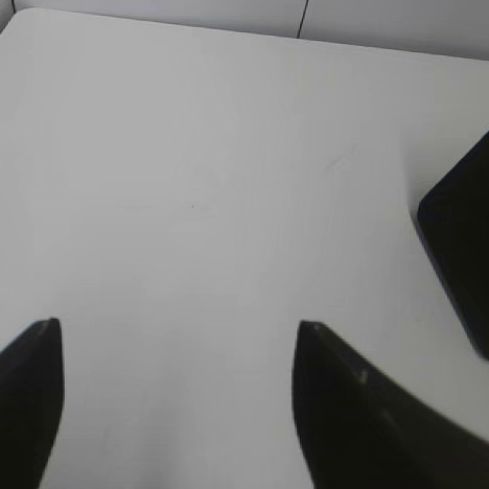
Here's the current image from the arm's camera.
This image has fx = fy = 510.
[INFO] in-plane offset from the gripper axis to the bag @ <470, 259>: right by 20.8 centimeters, then down by 7.8 centimeters
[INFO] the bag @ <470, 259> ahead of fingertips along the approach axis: 23.2 centimeters
